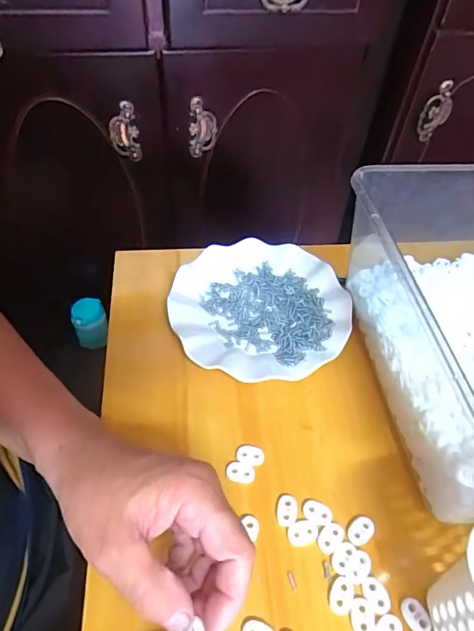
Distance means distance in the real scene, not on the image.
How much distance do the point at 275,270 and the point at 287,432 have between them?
196 millimetres

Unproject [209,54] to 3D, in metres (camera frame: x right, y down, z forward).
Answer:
(-0.036, -0.349, 0.590)

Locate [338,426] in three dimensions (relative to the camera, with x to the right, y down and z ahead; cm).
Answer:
(9.0, 9.9, 39.4)

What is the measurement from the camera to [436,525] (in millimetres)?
343

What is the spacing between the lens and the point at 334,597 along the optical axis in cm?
30.7

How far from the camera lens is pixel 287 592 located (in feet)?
1.012

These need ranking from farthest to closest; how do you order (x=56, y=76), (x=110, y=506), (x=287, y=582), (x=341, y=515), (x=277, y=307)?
1. (x=56, y=76)
2. (x=277, y=307)
3. (x=341, y=515)
4. (x=287, y=582)
5. (x=110, y=506)

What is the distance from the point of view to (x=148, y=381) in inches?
16.35

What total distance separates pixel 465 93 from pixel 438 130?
0.206 ft

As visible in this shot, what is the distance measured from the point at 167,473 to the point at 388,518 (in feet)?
0.654

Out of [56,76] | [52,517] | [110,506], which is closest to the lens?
[110,506]

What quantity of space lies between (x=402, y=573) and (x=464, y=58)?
661 millimetres

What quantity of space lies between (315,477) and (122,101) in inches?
21.12

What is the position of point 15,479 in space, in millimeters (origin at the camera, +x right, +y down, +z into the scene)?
(-197, 146, 393)

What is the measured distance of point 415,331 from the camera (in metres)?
0.404

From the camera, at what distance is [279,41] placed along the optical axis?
59.8 centimetres

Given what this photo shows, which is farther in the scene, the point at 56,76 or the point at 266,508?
the point at 56,76

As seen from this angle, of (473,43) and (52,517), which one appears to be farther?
(473,43)

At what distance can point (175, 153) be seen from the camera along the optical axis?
0.676 meters

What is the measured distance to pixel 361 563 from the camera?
0.320 meters

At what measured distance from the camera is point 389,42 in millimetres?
652

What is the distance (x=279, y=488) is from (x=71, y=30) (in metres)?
0.559
